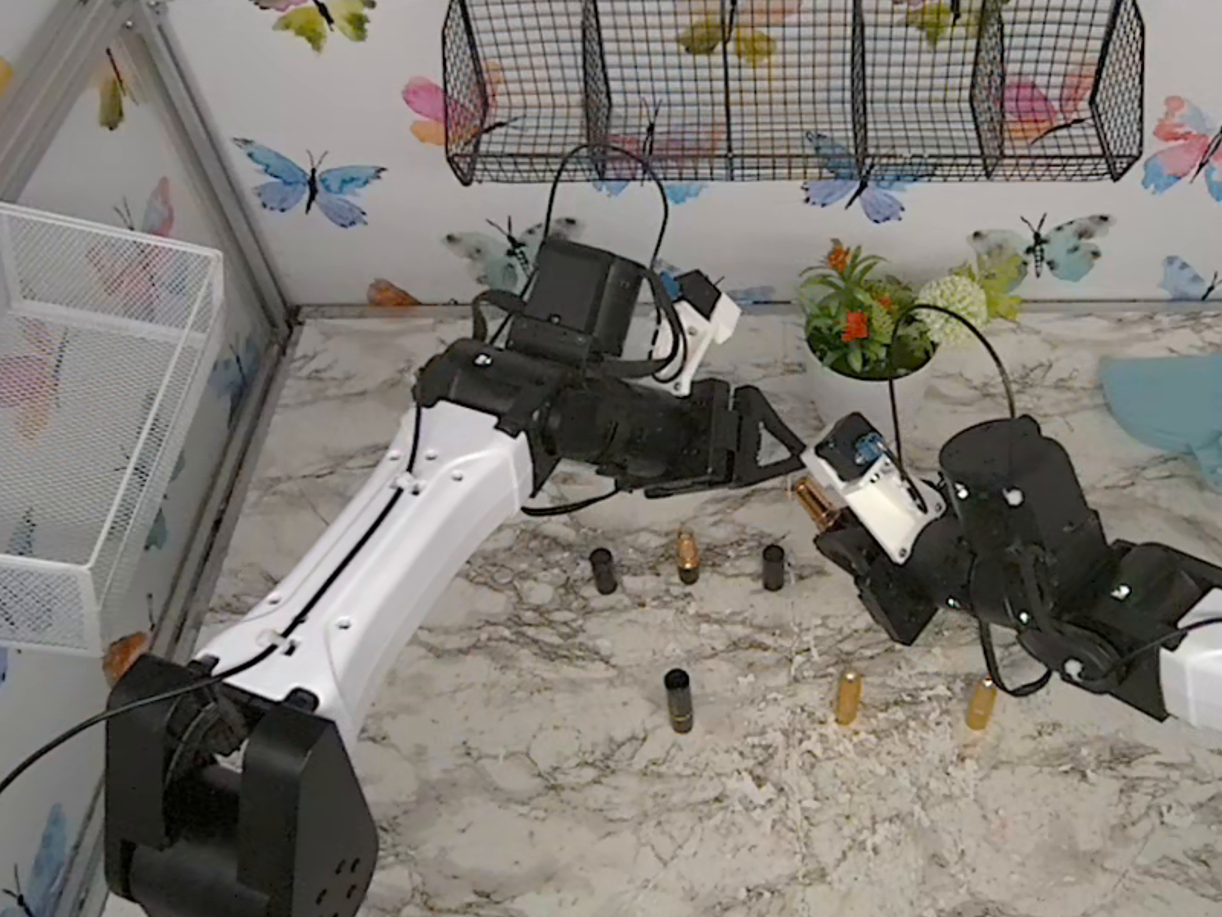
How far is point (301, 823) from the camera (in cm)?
44.4
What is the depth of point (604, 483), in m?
1.096
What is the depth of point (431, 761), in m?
0.923
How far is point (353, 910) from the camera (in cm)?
50.7
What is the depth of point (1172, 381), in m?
1.180
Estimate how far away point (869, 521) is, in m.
0.714
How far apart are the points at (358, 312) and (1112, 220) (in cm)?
81.3
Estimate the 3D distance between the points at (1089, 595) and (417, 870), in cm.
56.2
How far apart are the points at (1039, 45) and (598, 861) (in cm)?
76.0
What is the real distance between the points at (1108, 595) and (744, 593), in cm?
46.8
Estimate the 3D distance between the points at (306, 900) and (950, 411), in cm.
80.8
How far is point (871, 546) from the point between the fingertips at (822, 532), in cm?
9.7
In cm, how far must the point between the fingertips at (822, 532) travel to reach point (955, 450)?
18.9
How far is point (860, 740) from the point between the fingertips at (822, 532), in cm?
21.9
